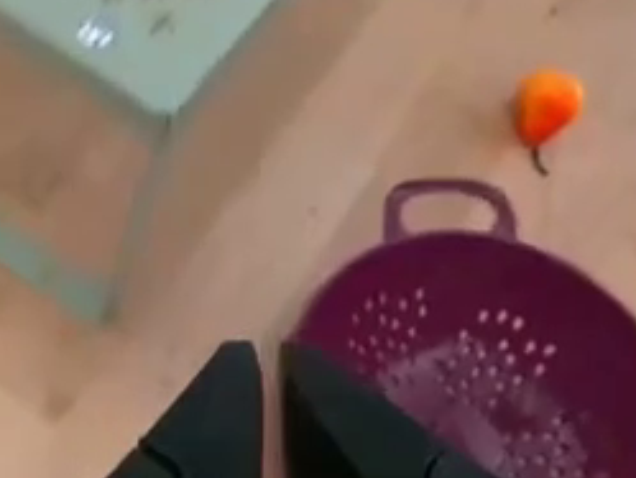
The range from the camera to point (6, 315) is 31.3 centimeters.
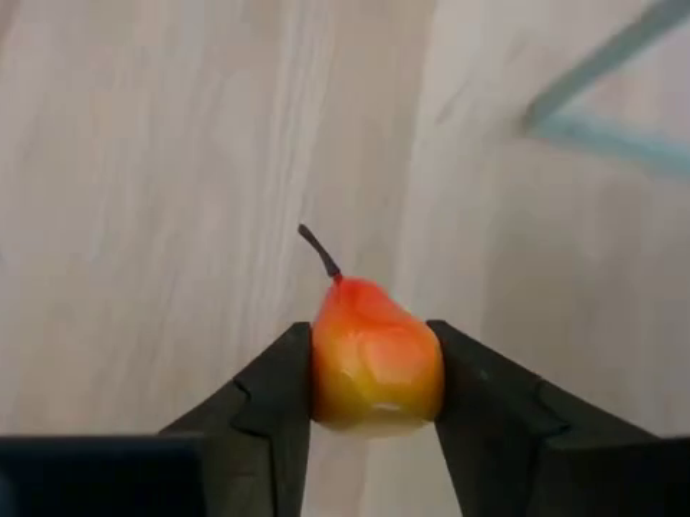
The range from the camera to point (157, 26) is 21.7 centimeters.
